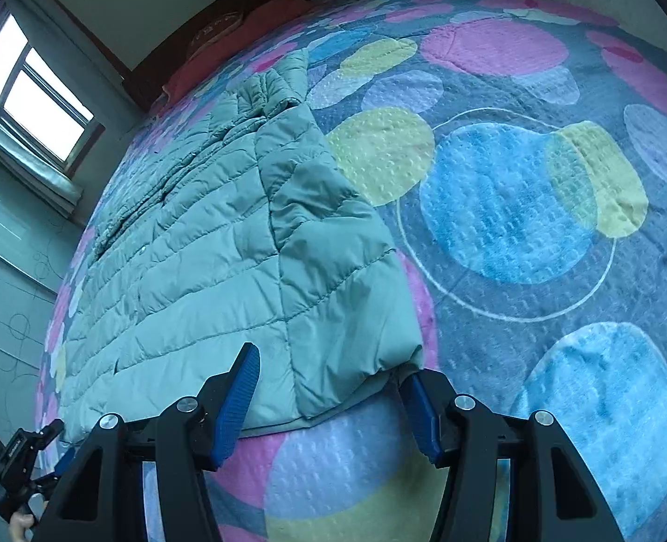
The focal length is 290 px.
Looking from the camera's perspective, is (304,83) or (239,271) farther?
(304,83)

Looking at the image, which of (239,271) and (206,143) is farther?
(206,143)

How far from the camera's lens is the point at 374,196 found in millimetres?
171

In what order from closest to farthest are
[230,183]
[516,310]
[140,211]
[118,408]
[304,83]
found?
1. [516,310]
2. [118,408]
3. [230,183]
4. [304,83]
5. [140,211]

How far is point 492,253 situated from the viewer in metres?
0.12

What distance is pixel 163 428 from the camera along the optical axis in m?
0.06

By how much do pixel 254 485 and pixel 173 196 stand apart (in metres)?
0.31

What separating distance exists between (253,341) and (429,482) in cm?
10.5

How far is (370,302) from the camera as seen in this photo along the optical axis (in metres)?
0.12

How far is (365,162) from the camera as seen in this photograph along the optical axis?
0.19 metres

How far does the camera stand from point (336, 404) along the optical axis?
0.11 metres

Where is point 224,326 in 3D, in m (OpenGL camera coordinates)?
(-0.060, -0.030, -0.148)

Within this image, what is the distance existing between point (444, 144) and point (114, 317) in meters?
0.33

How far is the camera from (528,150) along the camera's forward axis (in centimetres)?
12.9

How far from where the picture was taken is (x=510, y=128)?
0.470 feet

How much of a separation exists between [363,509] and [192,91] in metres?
1.44

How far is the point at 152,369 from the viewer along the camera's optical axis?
148 millimetres

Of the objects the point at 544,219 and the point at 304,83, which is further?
the point at 304,83

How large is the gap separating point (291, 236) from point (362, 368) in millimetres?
90

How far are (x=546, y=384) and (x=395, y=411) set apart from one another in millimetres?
64

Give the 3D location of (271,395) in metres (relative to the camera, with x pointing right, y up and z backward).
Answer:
(-0.028, -0.056, -0.118)

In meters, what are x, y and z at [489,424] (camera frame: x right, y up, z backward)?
(0.043, -0.042, -0.062)

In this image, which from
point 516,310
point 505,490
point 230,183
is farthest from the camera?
point 230,183
